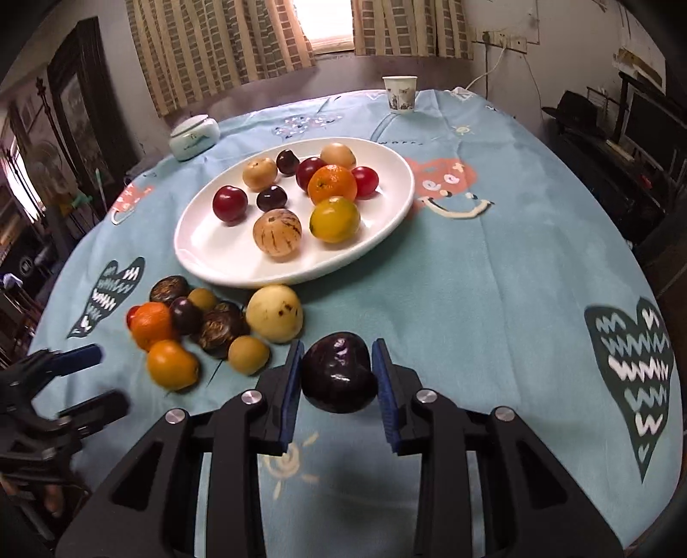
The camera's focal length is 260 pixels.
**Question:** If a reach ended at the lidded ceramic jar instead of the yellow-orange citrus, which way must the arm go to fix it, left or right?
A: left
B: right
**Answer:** B

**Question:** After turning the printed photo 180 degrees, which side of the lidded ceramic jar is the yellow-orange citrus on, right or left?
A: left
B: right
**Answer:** A

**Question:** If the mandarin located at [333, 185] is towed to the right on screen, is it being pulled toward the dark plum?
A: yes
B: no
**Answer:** B

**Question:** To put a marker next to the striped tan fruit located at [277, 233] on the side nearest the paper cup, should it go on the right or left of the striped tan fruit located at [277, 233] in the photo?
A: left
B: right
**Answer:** B

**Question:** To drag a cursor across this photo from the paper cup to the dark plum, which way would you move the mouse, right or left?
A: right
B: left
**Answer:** B

